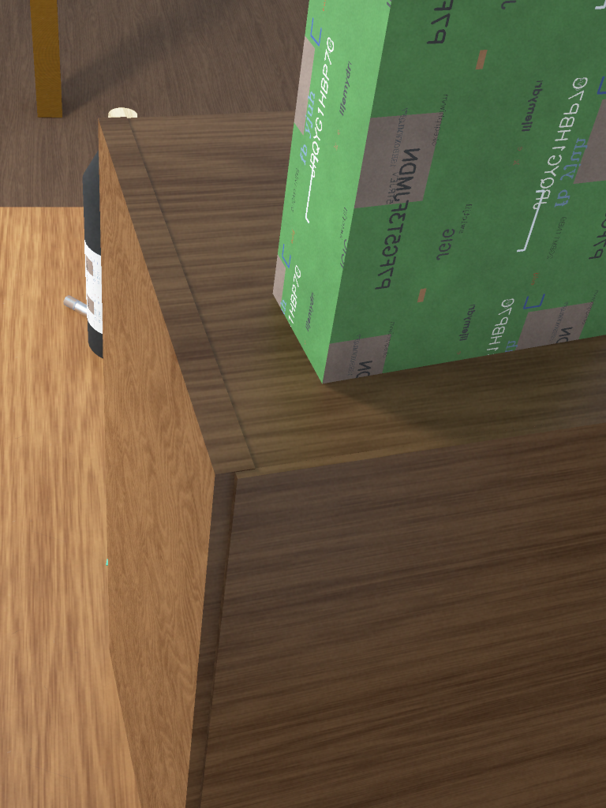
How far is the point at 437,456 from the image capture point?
0.43 m

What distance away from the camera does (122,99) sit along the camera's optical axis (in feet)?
10.03

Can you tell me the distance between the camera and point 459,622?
53.4cm

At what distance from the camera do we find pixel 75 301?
1304mm

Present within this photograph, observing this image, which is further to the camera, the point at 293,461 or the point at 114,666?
the point at 114,666

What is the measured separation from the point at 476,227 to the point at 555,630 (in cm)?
26.8

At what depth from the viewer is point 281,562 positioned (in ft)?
1.46

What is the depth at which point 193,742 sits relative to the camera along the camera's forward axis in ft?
1.79

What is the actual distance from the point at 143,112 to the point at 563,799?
2.61 m

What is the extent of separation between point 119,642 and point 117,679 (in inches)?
3.30

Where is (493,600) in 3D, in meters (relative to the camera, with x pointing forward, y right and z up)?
(0.528, 0.099, -0.102)

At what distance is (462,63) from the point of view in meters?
0.35

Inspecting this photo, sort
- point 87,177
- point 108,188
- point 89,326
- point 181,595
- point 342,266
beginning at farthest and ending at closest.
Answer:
point 89,326
point 87,177
point 108,188
point 181,595
point 342,266

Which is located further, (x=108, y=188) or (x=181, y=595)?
(x=108, y=188)

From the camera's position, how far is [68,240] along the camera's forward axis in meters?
1.42

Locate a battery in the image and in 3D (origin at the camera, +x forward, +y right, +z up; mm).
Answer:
(76, 305), at (1302, -290, 126)

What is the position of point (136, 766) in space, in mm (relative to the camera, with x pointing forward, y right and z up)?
(849, -139, -303)

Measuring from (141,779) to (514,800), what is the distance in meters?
0.30
